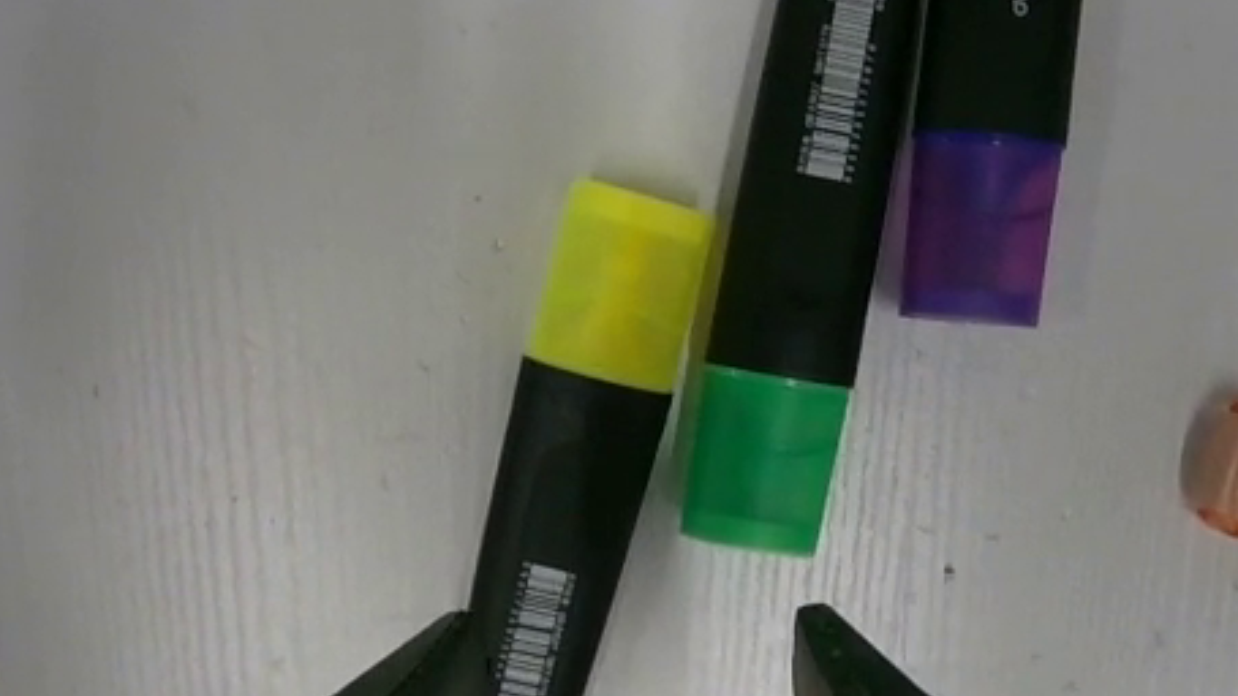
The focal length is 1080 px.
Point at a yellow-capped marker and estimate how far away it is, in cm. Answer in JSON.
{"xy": [597, 379], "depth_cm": 18.7}
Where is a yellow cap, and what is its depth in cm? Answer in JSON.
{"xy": [627, 262], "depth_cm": 18.4}
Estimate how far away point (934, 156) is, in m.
0.186
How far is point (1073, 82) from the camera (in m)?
0.197
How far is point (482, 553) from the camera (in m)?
0.197
